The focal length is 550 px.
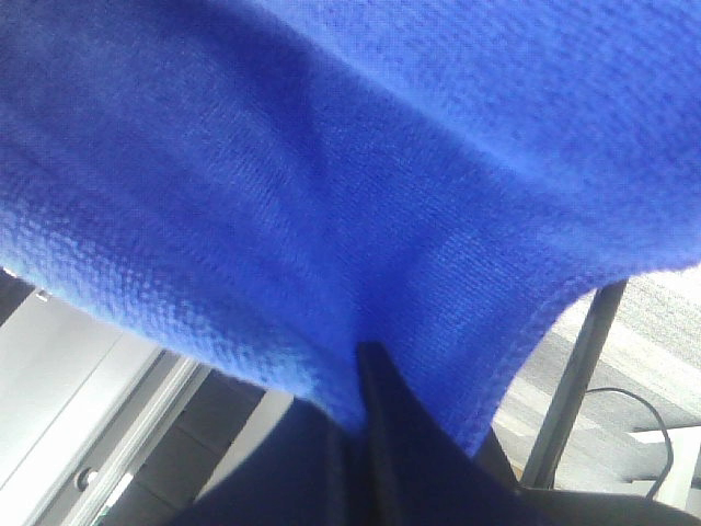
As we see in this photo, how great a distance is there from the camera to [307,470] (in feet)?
0.236

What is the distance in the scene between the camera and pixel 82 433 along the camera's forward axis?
358 millimetres

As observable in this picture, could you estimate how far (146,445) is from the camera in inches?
15.11

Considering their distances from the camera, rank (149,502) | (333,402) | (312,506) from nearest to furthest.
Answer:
1. (312,506)
2. (333,402)
3. (149,502)

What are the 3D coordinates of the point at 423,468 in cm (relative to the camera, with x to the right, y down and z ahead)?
(1.0, 3.0, 7.3)

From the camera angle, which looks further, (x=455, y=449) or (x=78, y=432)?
(x=78, y=432)

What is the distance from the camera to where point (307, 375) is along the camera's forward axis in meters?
0.097

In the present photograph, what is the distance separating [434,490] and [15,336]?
1.084 ft

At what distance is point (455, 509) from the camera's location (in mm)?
63

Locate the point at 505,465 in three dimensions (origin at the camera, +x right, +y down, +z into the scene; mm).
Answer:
(66, 94, 235)

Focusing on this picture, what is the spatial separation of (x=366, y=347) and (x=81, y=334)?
11.65 inches

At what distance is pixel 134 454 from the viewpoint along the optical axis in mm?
379

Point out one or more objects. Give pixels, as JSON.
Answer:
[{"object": "towel", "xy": [329, 164]}]

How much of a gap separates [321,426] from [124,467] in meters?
0.349

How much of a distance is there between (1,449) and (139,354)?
0.094 metres

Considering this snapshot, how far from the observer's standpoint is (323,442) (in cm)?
8.0

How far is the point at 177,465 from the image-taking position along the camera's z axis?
325 mm

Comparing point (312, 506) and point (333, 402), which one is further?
point (333, 402)
